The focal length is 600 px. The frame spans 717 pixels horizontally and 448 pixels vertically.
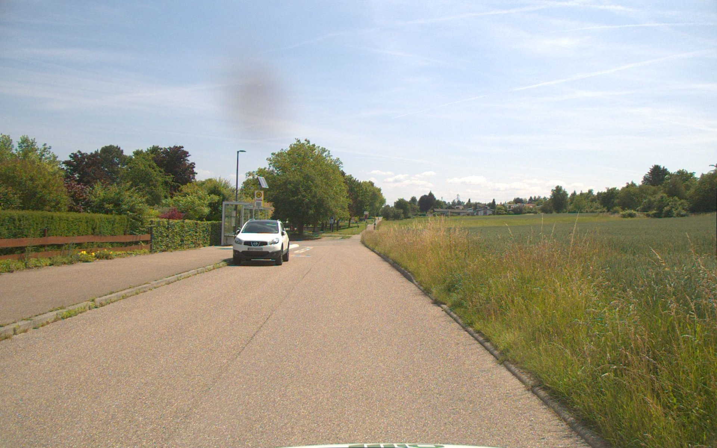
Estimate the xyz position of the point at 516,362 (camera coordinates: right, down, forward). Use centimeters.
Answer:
(162, 144, 642)

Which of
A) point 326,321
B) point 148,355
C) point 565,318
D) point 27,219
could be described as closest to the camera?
point 565,318

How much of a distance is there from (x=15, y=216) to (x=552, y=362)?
44.2 ft

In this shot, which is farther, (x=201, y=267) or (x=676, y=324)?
(x=201, y=267)

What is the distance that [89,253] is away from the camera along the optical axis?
18611mm

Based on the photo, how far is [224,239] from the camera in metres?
35.8

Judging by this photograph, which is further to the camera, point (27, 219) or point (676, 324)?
point (27, 219)

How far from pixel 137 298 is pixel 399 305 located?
5.07m

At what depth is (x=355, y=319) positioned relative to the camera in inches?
375

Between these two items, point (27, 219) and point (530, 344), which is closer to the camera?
point (530, 344)

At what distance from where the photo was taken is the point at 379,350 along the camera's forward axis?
728 centimetres

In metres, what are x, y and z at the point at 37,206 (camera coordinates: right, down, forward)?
(-9.43, -0.38, 17.38)

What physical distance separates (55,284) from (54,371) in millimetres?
6924

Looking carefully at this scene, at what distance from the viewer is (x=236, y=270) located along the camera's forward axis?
18962 mm

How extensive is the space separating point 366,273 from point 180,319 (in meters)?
9.62

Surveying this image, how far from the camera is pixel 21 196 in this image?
55.3 ft

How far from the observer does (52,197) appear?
1766 cm

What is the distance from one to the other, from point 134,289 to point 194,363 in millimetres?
6436

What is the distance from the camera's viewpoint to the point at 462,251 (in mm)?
13415

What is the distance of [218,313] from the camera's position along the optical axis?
1002 centimetres

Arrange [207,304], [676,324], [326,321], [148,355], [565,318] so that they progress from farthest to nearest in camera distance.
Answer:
[207,304] > [326,321] > [148,355] > [565,318] > [676,324]

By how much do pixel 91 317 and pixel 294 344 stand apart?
3905 mm

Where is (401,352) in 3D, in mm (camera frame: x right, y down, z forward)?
(444, 1502, 7162)
